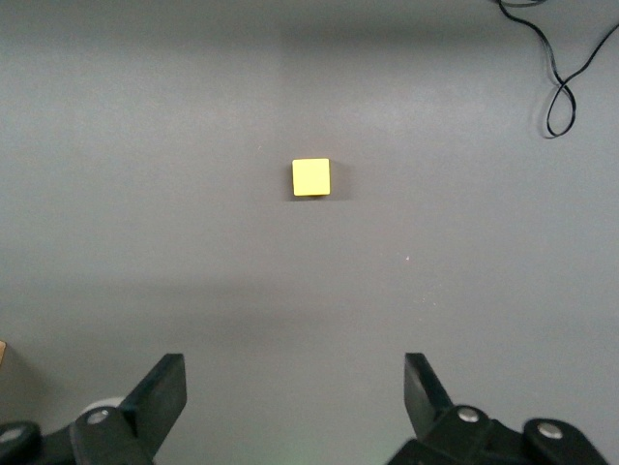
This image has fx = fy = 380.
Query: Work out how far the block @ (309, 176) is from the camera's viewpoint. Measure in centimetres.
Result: 51.6 cm
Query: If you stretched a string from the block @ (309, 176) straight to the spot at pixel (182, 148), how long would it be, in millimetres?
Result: 211 mm
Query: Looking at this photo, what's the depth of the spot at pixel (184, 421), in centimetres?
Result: 65.2 cm
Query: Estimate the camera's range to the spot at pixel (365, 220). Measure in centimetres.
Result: 57.7 cm
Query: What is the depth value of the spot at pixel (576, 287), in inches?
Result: 22.8 in
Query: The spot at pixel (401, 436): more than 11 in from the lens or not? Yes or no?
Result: Yes
